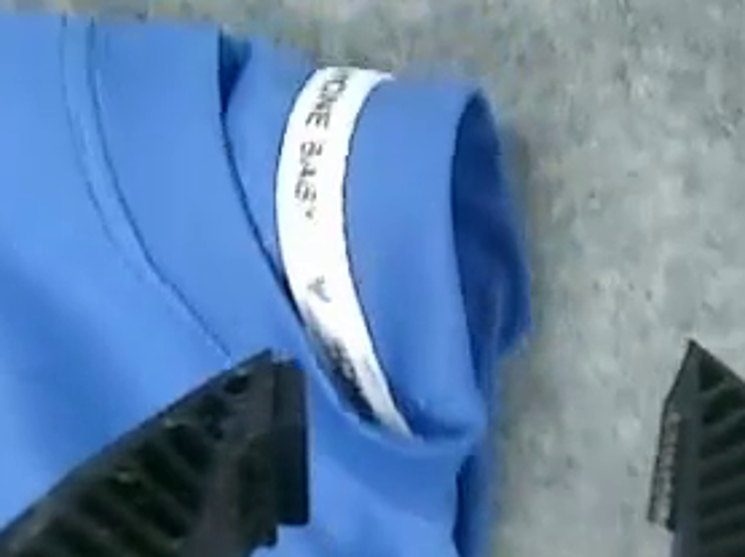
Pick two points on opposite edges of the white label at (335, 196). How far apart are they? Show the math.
True size ≈ 5.2 cm
Opposite edges: (328, 68), (345, 380)
Size in pixels = sqrt((345 - 328)^2 + (380 - 68)^2) = 312 px
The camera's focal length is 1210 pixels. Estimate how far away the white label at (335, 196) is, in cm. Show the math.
Depth = focal length * true size / size in pixels = 1210 * 5.2 / 312 = 20.2 cm
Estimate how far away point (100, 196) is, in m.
0.20
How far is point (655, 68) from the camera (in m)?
0.22
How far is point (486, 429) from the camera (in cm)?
21.6
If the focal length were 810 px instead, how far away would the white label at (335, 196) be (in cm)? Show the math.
Depth = focal length * true size / size in pixels = 810 * 5.2 / 312 = 13.5 cm
